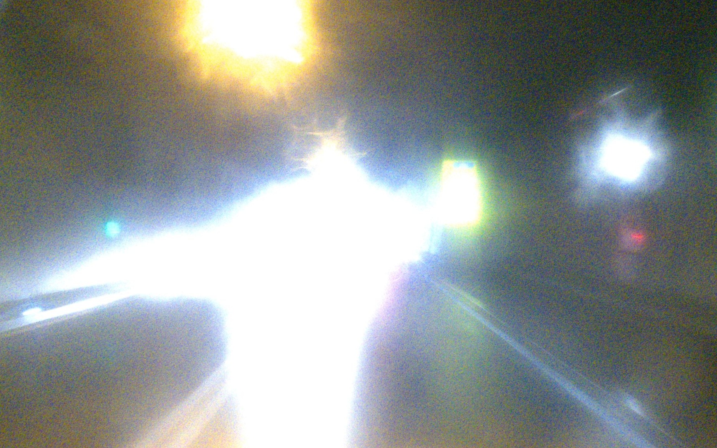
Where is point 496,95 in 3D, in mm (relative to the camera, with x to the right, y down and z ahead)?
(6737, -5980, 32403)

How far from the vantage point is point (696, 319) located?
32.1 feet

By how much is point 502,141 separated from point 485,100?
6.82ft

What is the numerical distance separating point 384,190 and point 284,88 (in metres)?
17.1

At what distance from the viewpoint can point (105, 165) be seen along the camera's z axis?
1707 centimetres

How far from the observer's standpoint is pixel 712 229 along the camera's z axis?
469 inches

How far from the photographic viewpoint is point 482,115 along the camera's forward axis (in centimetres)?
3271

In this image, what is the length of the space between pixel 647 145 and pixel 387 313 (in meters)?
21.1

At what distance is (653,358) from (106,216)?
13745 millimetres

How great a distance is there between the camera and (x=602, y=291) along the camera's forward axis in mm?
13801

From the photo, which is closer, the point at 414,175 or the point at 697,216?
the point at 697,216

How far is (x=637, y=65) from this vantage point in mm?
13208

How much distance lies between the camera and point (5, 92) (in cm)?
1191

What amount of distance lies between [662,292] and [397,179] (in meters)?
20.9

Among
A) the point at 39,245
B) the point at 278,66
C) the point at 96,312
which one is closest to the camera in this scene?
the point at 96,312

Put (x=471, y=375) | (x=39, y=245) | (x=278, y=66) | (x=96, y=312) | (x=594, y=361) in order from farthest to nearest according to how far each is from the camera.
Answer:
(x=471, y=375) → (x=278, y=66) → (x=39, y=245) → (x=96, y=312) → (x=594, y=361)

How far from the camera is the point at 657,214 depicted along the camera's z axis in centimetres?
1230

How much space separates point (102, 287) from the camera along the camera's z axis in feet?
52.6

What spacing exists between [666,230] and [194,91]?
443 inches

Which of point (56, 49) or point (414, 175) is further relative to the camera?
point (414, 175)

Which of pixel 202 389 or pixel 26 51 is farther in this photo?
pixel 26 51

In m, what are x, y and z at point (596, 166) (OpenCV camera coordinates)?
(4.88, -1.12, 13.59)

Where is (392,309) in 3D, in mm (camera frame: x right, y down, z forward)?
(1679, 4048, 33262)
